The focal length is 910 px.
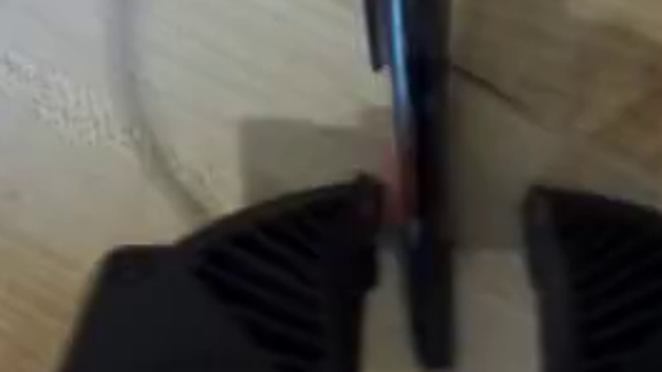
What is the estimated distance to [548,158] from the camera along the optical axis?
202 millimetres

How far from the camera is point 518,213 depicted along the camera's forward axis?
21.0 centimetres

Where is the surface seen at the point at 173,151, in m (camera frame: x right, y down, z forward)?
(-0.036, -0.008, 0.217)

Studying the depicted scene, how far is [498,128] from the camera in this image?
201 millimetres

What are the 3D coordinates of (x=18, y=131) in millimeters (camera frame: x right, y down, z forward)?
(-71, -13, 221)

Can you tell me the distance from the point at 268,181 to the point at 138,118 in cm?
3.2

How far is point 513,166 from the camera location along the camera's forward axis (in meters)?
0.204

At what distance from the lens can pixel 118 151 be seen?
0.719 feet

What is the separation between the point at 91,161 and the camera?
0.221 metres

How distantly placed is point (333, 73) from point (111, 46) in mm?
49

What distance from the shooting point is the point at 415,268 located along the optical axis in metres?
0.219

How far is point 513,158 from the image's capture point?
0.204 metres

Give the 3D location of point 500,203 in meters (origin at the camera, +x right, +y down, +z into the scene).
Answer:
(0.040, 0.004, 0.210)

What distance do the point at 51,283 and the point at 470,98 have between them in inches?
4.54

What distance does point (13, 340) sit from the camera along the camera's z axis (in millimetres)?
248

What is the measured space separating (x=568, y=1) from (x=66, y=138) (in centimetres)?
11.8
